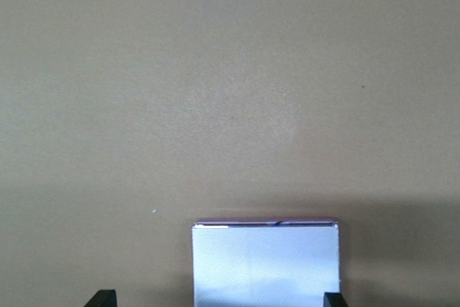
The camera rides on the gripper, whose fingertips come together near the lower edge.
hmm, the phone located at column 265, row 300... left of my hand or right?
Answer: Should be right.
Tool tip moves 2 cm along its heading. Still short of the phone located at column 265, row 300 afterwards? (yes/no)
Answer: no
